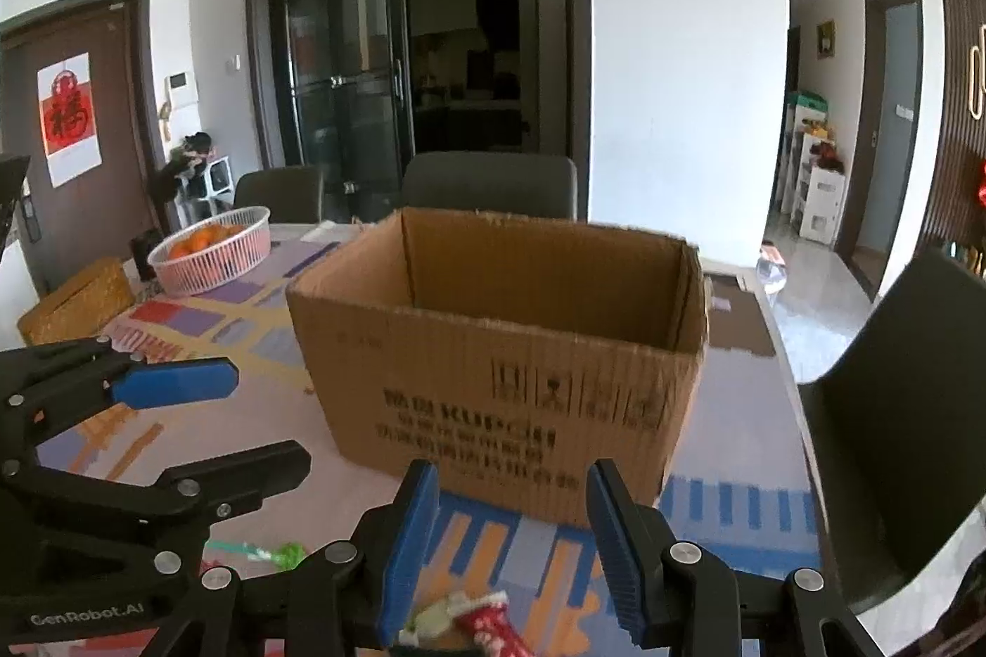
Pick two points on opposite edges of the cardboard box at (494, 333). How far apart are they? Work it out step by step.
Physical span: about 20.3 cm
Edge pixels: (472, 496), (511, 216)
Span in pixels = sqrt((511 - 472)^2 + (496 - 216)^2) = 283 px
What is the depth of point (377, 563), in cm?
7.4
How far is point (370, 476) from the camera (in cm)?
30.6
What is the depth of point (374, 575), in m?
0.071
